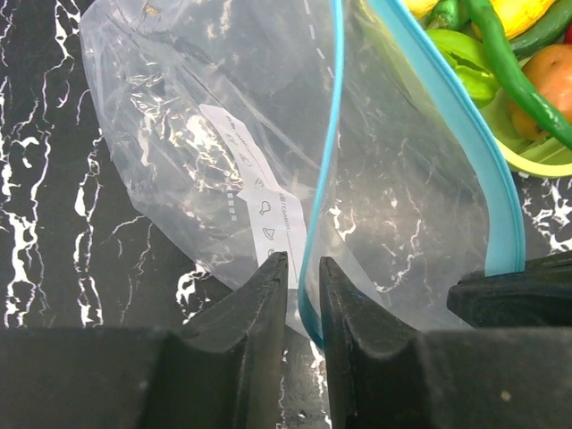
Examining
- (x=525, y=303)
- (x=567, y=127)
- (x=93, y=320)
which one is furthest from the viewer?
(x=93, y=320)

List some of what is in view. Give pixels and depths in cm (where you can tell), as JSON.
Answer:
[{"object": "zipper", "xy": [508, 241], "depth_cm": 12.5}, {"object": "white label", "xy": [249, 178]}, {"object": "zip-top bag", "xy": [204, 134]}]

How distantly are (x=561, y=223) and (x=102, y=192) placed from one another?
17.19 inches

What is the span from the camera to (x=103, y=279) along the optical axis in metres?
0.357

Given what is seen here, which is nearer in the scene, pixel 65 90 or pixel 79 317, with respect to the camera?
pixel 79 317

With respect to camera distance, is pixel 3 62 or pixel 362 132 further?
pixel 3 62

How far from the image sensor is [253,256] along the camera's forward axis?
35.2 centimetres

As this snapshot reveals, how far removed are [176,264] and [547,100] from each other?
0.344m

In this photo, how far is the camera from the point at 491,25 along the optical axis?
0.320 m

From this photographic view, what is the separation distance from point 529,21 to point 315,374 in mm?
382

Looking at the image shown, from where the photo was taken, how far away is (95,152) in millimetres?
373

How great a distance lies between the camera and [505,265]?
133mm

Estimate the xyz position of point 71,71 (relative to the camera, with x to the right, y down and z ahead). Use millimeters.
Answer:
(-206, -138, 384)

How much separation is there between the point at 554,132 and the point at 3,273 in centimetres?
48.8

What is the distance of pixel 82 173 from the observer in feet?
1.214

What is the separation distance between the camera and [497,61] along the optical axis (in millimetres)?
313

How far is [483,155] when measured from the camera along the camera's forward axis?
0.112 m

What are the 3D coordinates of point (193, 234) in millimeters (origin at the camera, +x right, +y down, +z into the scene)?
(-84, 18, 359)
